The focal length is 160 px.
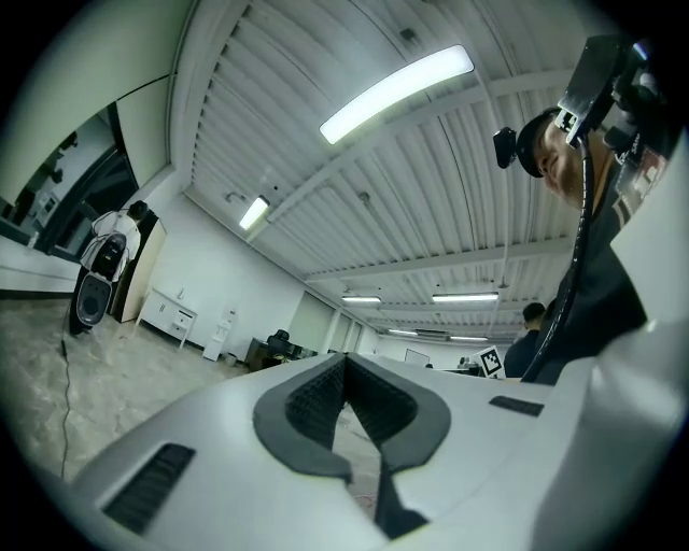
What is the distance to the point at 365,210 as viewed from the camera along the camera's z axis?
218.1 centimetres

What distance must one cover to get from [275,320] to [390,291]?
10.654 ft

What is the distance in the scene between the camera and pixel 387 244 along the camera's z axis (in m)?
2.678

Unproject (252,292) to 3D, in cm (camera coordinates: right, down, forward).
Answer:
(-241.8, 43.1, 391.7)

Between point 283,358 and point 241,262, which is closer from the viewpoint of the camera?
point 283,358

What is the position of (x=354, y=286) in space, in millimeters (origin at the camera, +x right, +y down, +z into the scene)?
(262, 318, 4626)

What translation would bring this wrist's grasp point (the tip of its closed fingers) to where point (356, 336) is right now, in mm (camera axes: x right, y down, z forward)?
(416, 2219, 5788)

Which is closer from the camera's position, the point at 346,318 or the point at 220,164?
the point at 220,164

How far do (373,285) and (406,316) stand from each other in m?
2.025

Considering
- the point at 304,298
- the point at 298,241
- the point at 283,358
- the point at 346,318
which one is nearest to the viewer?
the point at 283,358

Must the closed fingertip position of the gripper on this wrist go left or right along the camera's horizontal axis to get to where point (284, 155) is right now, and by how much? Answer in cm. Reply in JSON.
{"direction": "left", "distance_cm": 78.3}

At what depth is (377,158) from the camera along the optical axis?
4.948ft

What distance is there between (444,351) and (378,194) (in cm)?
559.4

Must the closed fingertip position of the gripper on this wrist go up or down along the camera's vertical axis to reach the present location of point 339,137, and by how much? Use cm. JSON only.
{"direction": "up", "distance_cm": 119.8}

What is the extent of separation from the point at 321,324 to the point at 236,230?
13.080ft

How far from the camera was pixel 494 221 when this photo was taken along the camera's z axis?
5.199ft

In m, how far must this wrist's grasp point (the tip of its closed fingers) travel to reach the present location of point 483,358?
0.435

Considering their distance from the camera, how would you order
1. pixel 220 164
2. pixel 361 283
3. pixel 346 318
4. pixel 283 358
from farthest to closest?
1. pixel 346 318
2. pixel 361 283
3. pixel 283 358
4. pixel 220 164

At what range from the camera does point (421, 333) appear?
523.5cm

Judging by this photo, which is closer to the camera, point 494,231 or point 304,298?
point 494,231

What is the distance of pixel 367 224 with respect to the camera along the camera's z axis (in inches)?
95.62

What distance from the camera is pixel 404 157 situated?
1.412m

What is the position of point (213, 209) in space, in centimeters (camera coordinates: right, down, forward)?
(-313.0, -158.1, 311.9)

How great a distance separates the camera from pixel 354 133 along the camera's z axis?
1337 mm

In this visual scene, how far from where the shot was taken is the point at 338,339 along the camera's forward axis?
5.771 meters

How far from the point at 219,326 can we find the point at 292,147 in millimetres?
3549

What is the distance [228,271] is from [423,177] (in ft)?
14.195
